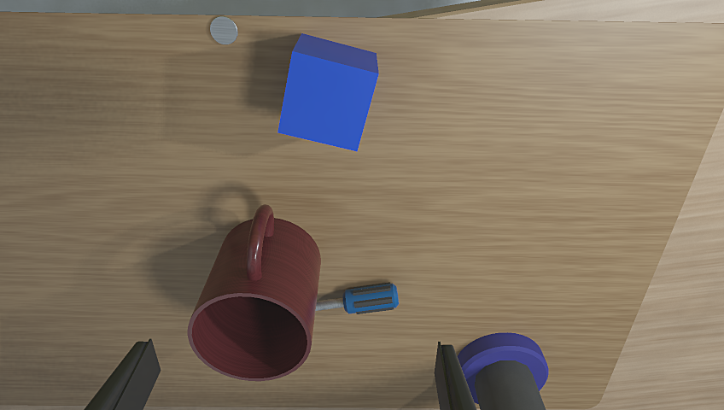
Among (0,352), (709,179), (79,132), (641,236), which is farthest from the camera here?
(0,352)

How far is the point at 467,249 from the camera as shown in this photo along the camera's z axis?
0.413 meters

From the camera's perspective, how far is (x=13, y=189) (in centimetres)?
38.1

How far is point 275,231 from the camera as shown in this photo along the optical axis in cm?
37.9

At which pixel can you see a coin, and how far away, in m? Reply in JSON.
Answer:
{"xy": [224, 30], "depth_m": 0.317}

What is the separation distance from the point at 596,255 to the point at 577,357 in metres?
0.129

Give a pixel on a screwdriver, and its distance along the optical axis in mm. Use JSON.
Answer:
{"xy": [364, 299], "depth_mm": 416}

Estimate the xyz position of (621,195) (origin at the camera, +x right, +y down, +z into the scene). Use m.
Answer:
(0.211, -0.008, 0.385)

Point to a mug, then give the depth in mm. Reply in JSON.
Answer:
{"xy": [254, 323], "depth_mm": 404}

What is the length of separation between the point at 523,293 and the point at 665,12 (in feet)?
0.815

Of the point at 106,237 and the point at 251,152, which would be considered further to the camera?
the point at 106,237

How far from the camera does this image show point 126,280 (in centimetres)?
42.9

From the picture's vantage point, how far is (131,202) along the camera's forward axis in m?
0.388

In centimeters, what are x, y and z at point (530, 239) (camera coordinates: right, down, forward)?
(14.5, 3.0, 40.8)

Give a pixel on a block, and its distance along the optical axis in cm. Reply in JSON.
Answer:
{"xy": [328, 92], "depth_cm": 28.8}

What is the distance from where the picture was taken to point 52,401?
51.5 cm

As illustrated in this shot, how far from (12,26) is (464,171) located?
332 millimetres

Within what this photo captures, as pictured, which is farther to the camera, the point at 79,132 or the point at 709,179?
the point at 709,179

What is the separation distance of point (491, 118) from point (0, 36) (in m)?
0.345

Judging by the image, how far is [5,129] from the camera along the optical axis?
13.97 inches

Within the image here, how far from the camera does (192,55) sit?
1.075 ft
